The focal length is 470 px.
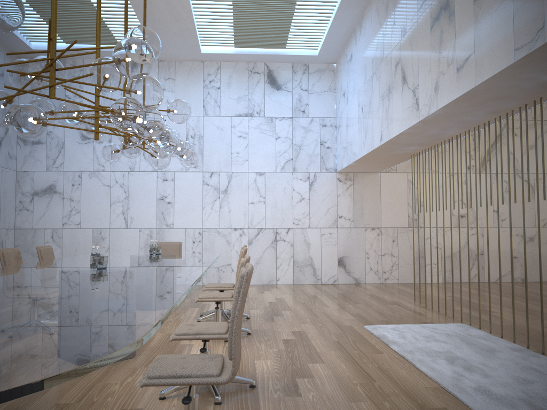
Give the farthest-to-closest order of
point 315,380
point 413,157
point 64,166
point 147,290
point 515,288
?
1. point 64,166
2. point 515,288
3. point 413,157
4. point 315,380
5. point 147,290

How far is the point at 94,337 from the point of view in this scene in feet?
5.18

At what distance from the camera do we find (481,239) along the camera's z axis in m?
10.8

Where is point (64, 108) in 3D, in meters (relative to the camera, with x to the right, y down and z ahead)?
(-2.17, -1.00, 4.92)

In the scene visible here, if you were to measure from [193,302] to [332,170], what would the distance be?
454 cm

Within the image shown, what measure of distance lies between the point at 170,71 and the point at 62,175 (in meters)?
3.28

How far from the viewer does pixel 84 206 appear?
10.3 metres

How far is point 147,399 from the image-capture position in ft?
11.0

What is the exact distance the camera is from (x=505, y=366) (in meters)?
4.05

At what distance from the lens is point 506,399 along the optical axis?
3267mm

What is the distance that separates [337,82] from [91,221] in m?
6.22

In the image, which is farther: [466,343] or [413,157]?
[413,157]

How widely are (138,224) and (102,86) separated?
7131 mm

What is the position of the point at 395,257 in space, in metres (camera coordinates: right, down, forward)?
(2.74, 1.19, 10.67)

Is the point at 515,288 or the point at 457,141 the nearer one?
the point at 457,141

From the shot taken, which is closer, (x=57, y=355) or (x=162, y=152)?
(x=57, y=355)

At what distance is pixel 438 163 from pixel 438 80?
78.3 inches

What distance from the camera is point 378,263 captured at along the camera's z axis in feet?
34.9

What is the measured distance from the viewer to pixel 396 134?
6.56m

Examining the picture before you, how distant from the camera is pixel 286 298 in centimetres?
838

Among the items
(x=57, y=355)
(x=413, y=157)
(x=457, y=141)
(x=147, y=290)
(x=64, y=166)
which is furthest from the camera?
(x=64, y=166)

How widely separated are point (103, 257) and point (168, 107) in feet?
6.33

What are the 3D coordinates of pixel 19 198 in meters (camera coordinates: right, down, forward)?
(-5.47, -0.14, 10.20)
